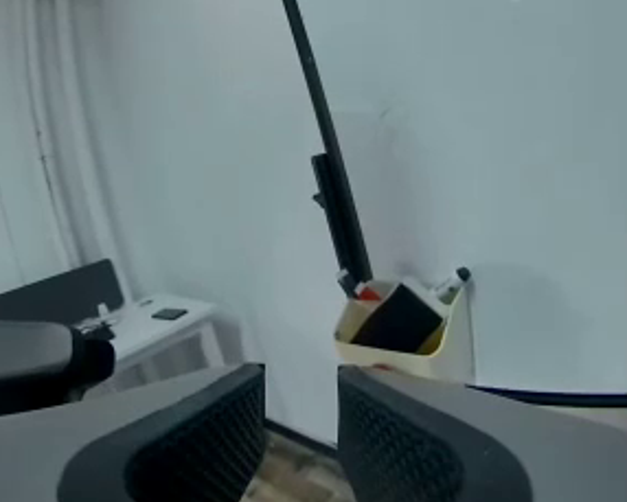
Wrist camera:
In terms of distance to the camera, between pixel [340, 211] and pixel [88, 172] the larger belongs to pixel [88, 172].
From the viewpoint of this photo, pixel [14, 90] is 1.151 m away.
The z-distance from the camera to pixel [277, 351] is 1.274 m.
Straight-line distance, pixel [525, 323] to pixel [384, 292]: 0.153 m.
Pixel [525, 323] lies at roughly 0.306 m from the camera.
In the real scene, pixel [277, 351] and pixel [139, 73] are separated by 1.413 m, point to point.
In the real scene, pixel [14, 90] and pixel [88, 172] are separated by 0.574 m, point to point.
